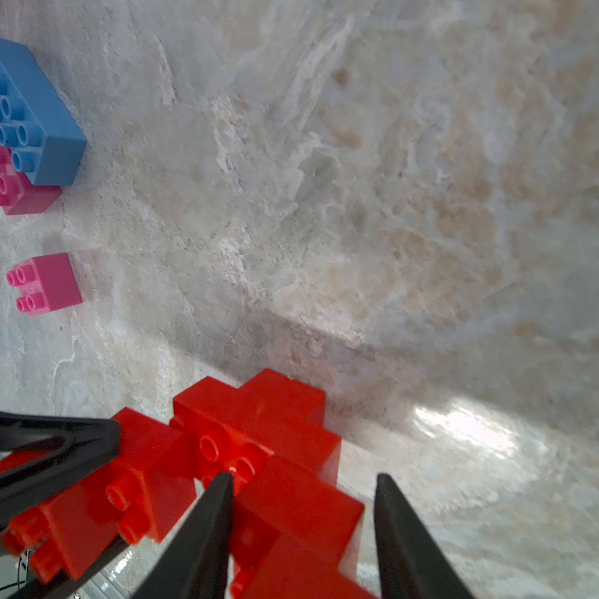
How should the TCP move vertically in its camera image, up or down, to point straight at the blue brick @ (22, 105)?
From the wrist cam's viewpoint, getting the tool on the blue brick @ (22, 105) means going up.

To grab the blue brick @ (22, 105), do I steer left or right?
In the photo, the blue brick @ (22, 105) is found to the left of the gripper.

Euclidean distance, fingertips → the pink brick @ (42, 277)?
Straight-line range from the fingertips to the pink brick @ (42, 277): 199 mm.

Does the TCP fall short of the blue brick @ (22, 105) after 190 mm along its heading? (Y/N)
N

